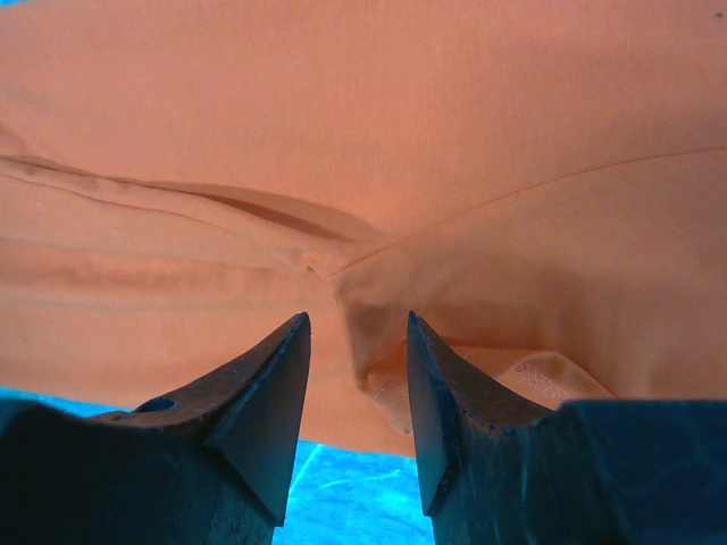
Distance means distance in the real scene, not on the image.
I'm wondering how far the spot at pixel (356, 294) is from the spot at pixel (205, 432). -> 12.1 cm.
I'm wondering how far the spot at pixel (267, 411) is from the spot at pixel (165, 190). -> 14.5 cm.
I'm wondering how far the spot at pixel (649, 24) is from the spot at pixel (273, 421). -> 16.4 cm.
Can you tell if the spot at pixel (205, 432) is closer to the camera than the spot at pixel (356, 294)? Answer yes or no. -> Yes.
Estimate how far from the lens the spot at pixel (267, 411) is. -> 9.3 cm.
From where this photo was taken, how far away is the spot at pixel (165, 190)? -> 20.1 cm.
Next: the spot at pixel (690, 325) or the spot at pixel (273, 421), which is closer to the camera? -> The spot at pixel (273, 421).
